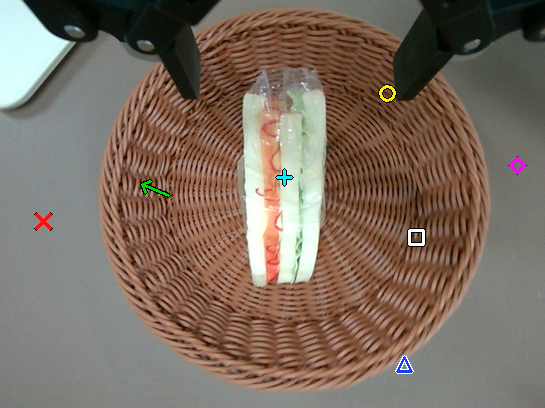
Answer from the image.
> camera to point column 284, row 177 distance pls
Approximately 0.199 m
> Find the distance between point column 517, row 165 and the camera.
Approximately 0.298 m
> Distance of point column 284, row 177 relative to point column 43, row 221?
Approximately 0.250 m
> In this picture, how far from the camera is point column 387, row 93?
Approximately 0.285 m
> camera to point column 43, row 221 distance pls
Approximately 0.308 m
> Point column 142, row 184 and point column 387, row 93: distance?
Approximately 0.221 m
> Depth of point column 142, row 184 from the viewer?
Approximately 0.269 m
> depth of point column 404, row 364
Approximately 0.280 m
